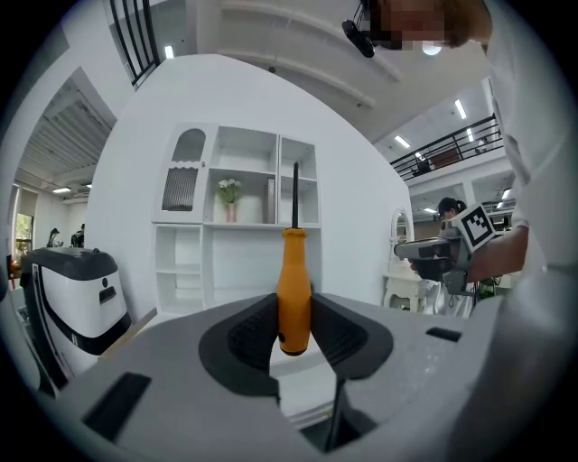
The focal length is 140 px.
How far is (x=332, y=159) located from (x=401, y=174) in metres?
4.97

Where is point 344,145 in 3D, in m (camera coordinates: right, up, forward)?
(0.596, 0.934, 1.331)

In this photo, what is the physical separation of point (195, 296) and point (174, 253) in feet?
1.04

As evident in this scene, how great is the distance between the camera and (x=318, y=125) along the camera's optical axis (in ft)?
4.01

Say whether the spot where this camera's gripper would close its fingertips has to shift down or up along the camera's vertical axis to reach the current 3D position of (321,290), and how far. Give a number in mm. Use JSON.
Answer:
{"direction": "down", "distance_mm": 336}

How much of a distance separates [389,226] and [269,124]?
1754 millimetres

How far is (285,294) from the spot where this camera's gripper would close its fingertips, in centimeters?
1.4

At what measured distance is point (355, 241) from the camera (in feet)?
4.10

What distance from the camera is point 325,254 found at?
111.0 cm

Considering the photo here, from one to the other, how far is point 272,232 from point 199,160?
65.9 cm

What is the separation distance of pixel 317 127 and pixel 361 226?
44.17 inches

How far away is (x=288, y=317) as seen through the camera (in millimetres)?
97

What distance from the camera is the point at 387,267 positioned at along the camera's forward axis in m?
1.44

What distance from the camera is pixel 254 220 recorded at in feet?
3.06

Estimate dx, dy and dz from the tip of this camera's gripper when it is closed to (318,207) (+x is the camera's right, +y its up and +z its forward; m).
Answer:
(0.167, 0.195, 0.753)

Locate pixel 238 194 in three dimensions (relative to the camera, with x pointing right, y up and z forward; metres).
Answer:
(-0.327, 0.216, 0.807)

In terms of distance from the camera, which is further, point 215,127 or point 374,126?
point 374,126

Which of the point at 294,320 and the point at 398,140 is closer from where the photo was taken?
the point at 294,320

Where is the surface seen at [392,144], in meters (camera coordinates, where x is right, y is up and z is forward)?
(4.446, 3.714, 4.612)

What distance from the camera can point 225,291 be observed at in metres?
0.83

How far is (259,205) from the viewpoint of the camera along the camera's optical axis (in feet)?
3.14

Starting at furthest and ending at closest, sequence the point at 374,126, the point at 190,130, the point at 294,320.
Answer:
the point at 374,126, the point at 190,130, the point at 294,320

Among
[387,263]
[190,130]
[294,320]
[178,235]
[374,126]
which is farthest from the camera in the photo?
[374,126]

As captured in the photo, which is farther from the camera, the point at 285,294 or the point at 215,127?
the point at 215,127

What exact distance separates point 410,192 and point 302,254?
7437 millimetres

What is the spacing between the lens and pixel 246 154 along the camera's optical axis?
951mm

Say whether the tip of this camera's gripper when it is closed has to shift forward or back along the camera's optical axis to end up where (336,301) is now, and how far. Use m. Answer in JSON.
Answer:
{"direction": "back", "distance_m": 0.022}
